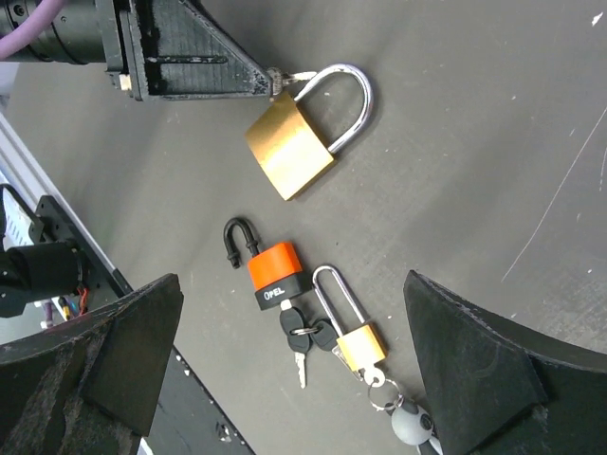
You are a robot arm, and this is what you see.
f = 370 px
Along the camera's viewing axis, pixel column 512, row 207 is 22.4 centimetres out.
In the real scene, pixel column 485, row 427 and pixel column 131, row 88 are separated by 24.8 centimetres, point to point.
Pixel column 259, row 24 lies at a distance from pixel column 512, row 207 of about 23.6 centimetres.
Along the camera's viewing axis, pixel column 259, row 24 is 29.9 centimetres out.
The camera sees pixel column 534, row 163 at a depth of 21.7 centimetres.
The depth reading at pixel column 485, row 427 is 8.6 centimetres.
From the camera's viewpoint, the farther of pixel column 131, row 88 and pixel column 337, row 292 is pixel column 337, row 292.
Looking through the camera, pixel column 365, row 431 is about 28.3 centimetres away.
